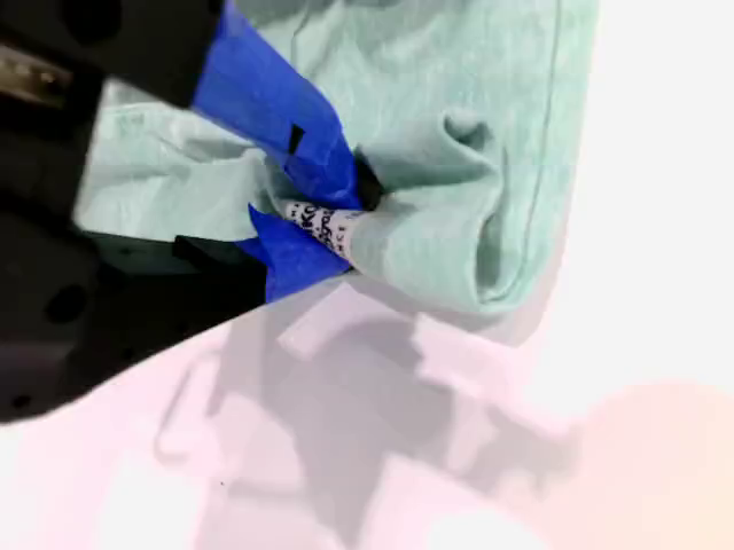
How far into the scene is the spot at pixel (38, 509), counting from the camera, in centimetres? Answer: 20.0 centimetres.
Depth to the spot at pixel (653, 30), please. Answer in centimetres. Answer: It's roughly 11.7 centimetres from the lens.
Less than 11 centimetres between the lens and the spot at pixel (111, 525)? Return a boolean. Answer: False
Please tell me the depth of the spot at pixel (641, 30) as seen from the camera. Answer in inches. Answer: 4.7 inches, roughly.
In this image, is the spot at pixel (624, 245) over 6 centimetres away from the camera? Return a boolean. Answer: True
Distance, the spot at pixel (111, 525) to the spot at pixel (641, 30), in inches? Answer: Around 9.9 inches, point to point.
